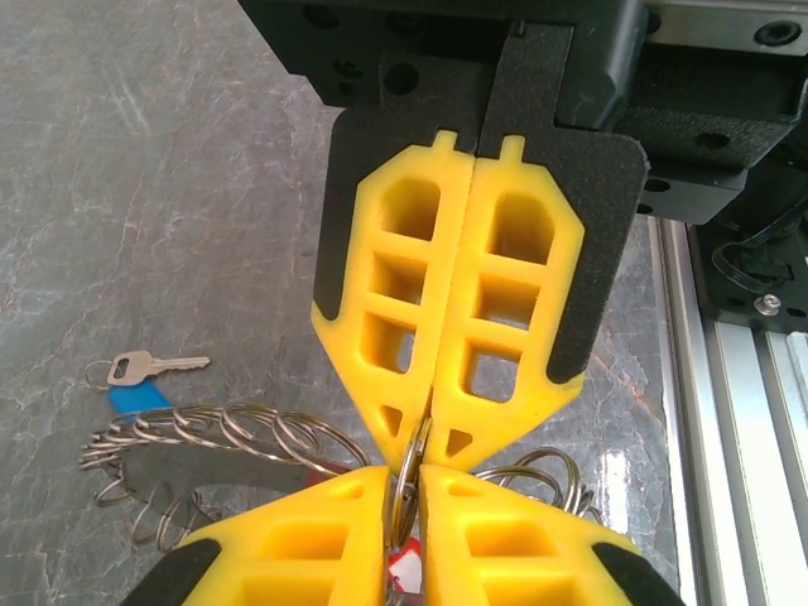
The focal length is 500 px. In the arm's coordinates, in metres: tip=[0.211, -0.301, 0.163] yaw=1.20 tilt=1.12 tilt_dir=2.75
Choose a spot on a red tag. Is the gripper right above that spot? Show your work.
Red tag: at (402, 580)
Where the gripper would land: (404, 488)
Error right in the image: about 0.004 m
Error up in the image: about 0.007 m (as if seen from straight overhead; perspective puts the point's pixel below the landing spot)
Image right, in the arm's axes = (cos(yaw), sin(yaw)) = (cos(1.20), sin(1.20)) = (0.362, 0.932)
Image up, in the arm's axes = (-sin(yaw), cos(yaw)) = (-0.932, 0.362)
Move = error right * image right + error up * image up = 0.004 * (0.362, 0.932) + 0.007 * (-0.932, 0.362) = (-0.005, 0.006) m
New position = tip + move = (0.211, -0.301) + (-0.005, 0.006) = (0.206, -0.295) m
Length of the move = sqrt((-0.005)^2 + 0.006^2) = 0.008 m
Lined up (within 0.02 m)? 0.008 < 0.02, so yes
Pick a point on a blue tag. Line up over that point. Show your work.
Blue tag: at (128, 400)
Where the gripper would land: (404, 488)
Error right in the image: about -0.143 m
Error up in the image: about 0.091 m
Image right, in the arm's axes = (cos(yaw), sin(yaw)) = (cos(1.20), sin(1.20)) = (0.362, 0.932)
Image up, in the arm's axes = (-sin(yaw), cos(yaw)) = (-0.932, 0.362)
Move = error right * image right + error up * image up = -0.143 * (0.362, 0.932) + 0.091 * (-0.932, 0.362) = (-0.137, -0.100) m
New position = tip + move = (0.211, -0.301) + (-0.137, -0.100) = (0.074, -0.401) m
Length of the move = sqrt((-0.137)^2 + (-0.100)^2) = 0.170 m
Lined up before moving (within 0.02 m)? 0.170 >= 0.02, so no
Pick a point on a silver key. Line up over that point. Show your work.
Silver key: at (133, 366)
Where the gripper would land: (404, 488)
Error right in the image: about -0.148 m
Error up in the image: about 0.112 m
Image right, in the arm's axes = (cos(yaw), sin(yaw)) = (cos(1.20), sin(1.20)) = (0.362, 0.932)
Image up, in the arm's axes = (-sin(yaw), cos(yaw)) = (-0.932, 0.362)
Move = error right * image right + error up * image up = -0.148 * (0.362, 0.932) + 0.112 * (-0.932, 0.362) = (-0.158, -0.097) m
New position = tip + move = (0.211, -0.301) + (-0.158, -0.097) = (0.053, -0.398) m
Length of the move = sqrt((-0.158)^2 + (-0.097)^2) = 0.185 m
Lined up before moving (within 0.02 m)? 0.185 >= 0.02, so no
